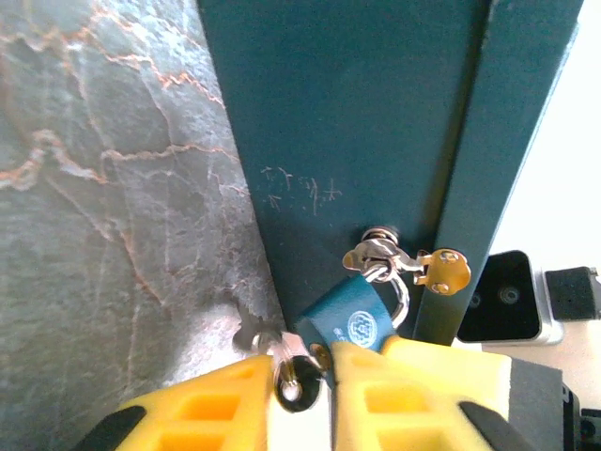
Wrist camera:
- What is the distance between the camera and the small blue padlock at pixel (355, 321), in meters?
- Roughly 0.102 m
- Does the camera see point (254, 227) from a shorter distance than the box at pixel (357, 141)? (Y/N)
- N
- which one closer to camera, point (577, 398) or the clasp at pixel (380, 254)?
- The clasp at pixel (380, 254)
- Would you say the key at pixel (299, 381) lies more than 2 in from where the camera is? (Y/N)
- Y
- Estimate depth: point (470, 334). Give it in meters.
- Roughly 0.181 m
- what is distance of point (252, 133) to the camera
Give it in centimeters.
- Roughly 10.1 cm
